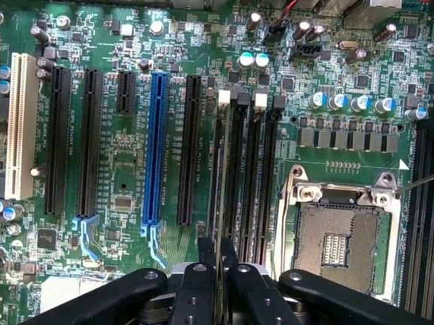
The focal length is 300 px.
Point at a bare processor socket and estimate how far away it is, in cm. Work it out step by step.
Location: (336, 242)
Opposite edges: (275, 229), (397, 237)
Apparent size = √((397 − 275)² + (237 − 229)²) = 122 px
True size ≈ 7.7 cm
Depth = focal length × true size ÷ apparent size = 300 × 7.7 ÷ 122 = 18.9 cm
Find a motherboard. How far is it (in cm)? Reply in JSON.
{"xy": [120, 150], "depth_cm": 18.8}
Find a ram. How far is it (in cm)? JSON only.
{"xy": [218, 205], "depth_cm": 18.5}
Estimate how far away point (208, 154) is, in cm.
18.6
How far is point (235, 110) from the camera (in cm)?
18.0
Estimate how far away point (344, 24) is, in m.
0.181
